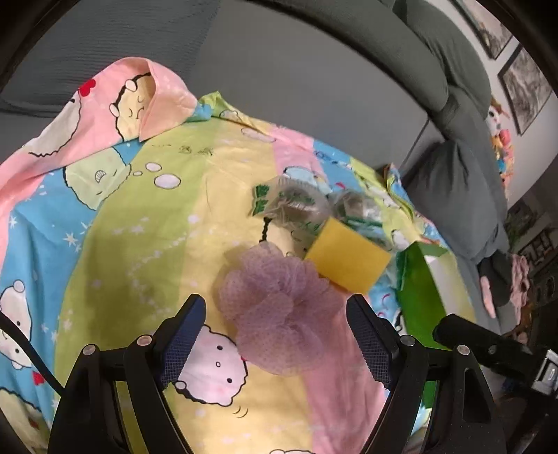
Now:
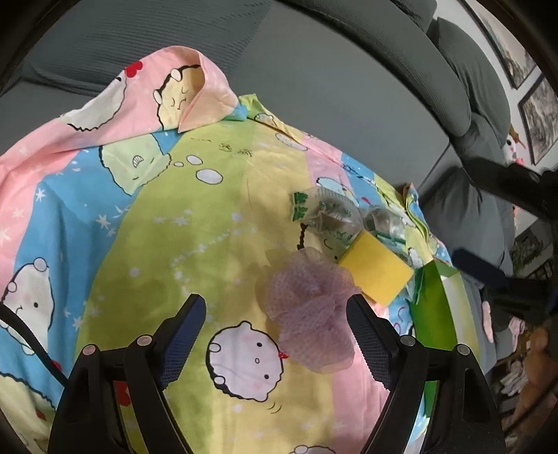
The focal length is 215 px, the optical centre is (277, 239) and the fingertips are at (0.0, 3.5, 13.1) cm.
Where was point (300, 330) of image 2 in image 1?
[259, 331]
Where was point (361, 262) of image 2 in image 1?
[330, 252]
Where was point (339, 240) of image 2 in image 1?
[305, 230]
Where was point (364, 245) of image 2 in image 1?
[331, 233]
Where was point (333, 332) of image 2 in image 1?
[297, 331]
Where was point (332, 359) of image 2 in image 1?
[298, 359]
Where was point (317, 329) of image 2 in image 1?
[278, 328]
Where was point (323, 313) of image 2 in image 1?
[283, 311]
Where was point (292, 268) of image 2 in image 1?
[247, 266]
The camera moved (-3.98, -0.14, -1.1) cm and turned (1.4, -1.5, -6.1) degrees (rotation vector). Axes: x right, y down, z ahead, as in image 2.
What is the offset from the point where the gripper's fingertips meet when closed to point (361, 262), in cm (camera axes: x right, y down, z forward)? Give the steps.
In image 1: (330, 252)
Lens distortion: too large to triangulate
Estimated depth ≈ 24.9 cm
Right of the camera ≈ 10.4 cm
Down from the camera ≈ 2.9 cm
From the fingertips = (right, down, depth) - fingertips = (10.4, 2.9, 24.9) - (0.0, 3.5, 13.1) = (10.4, -0.6, 11.8) cm
Between the fingers? no
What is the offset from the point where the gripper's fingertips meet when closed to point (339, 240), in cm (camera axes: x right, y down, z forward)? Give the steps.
In image 1: (305, 230)
Lens distortion: small
With the camera's turn undone = (305, 230) rotated by (-1.4, 1.5, 6.1) degrees = (311, 239)
Disparity in x = 311 - 339 = -28 px
Pixels from centre = 311 - 277 = 34 px
Depth = (focal length · move right - pixels from centre · move ahead) / disparity = (215 · (-3.98) - 34 · (-1.1)) / (-28) = (-855.7 - (-37.4)) / (-28) = -818.3 / (-28) = 29.2 cm
Right of the camera ≈ 8.7 cm
Down from the camera ≈ 0.1 cm
From the fingertips = (right, down, depth) - fingertips = (8.7, 0.1, 29.2) - (0.0, 3.5, 13.1) = (8.7, -3.4, 16.1) cm
Between the fingers? no
